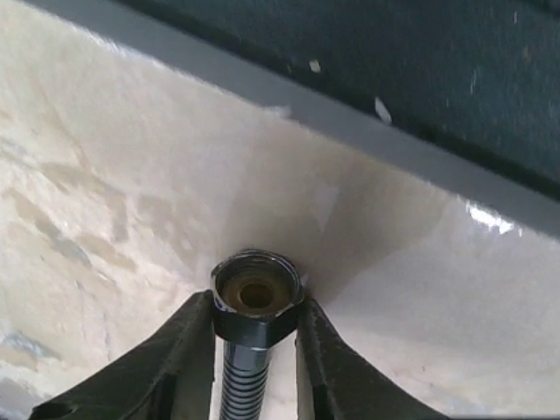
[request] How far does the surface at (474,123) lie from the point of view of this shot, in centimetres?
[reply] 11.4
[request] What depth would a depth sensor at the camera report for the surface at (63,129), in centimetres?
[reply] 13.1
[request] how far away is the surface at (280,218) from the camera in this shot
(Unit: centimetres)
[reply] 13.1
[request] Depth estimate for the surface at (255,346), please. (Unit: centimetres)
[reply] 13.5
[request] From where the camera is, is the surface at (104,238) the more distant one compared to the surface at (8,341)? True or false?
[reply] False
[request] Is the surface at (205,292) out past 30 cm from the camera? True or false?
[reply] False
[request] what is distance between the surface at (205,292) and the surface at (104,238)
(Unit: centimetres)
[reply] 3.5
